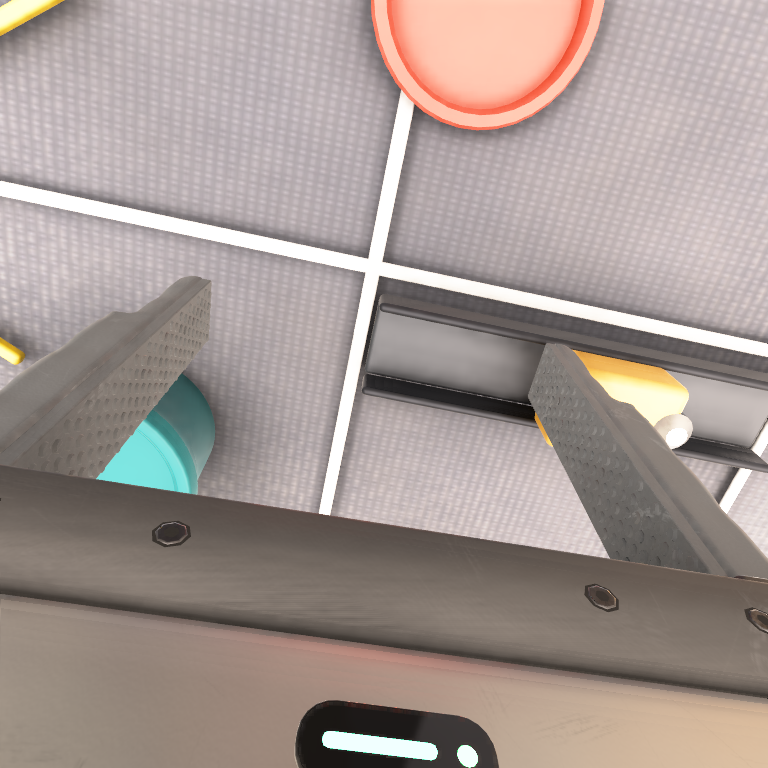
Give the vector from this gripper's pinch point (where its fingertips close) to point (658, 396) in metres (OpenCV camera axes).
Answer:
(0.107, 0.021, -0.001)

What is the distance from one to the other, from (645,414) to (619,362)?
0.024m

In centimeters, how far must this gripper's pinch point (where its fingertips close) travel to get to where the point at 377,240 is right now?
4.6

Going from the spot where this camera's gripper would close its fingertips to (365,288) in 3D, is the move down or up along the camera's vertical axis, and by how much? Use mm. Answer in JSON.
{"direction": "up", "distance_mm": 25}

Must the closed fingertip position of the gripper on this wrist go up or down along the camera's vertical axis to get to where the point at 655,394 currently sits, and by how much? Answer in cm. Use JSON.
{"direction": "down", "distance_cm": 2.1}

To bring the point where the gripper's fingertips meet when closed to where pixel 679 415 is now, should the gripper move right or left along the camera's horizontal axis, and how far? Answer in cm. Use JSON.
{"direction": "right", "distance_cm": 11.7}

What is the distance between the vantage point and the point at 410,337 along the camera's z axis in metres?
0.240

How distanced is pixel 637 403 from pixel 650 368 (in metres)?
0.023

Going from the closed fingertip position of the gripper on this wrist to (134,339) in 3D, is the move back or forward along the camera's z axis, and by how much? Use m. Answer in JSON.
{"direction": "back", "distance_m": 0.065}

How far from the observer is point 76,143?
0.217m

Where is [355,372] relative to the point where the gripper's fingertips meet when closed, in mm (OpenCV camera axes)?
(-11, 11, 42)

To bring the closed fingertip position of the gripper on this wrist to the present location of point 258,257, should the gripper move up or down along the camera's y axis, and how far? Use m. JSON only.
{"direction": "up", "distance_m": 0.038}

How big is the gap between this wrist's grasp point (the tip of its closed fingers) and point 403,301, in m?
0.027

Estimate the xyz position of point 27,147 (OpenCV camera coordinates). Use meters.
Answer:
(-0.143, -0.095, 0.218)

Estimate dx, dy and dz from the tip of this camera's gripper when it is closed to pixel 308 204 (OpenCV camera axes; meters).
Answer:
(-0.029, -0.058, 0.017)

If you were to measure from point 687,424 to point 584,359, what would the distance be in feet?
0.151

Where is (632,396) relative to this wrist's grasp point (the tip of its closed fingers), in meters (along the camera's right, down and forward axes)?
(0.097, 0.021, -0.001)

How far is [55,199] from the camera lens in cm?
22.0

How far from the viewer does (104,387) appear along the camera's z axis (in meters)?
0.122

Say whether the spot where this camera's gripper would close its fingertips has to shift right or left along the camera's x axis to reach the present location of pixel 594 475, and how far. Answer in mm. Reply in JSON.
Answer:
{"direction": "right", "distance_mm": 62}
